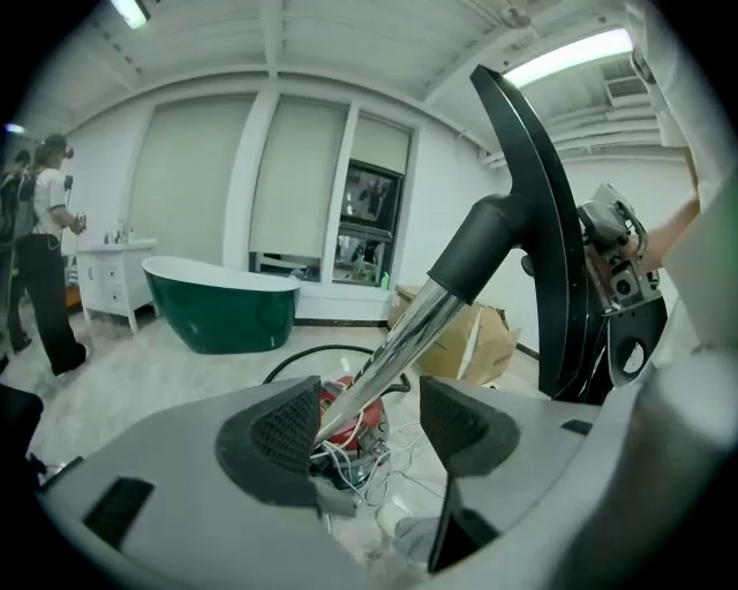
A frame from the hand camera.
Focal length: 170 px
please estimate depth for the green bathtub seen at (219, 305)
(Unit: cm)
90.2 cm

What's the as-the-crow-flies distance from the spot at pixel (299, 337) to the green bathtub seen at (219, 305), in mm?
754 mm

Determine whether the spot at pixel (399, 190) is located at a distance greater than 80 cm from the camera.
Yes

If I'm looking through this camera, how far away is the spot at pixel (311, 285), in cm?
172.2 cm

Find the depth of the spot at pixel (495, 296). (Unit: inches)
87.2 in

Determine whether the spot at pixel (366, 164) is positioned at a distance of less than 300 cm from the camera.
Yes

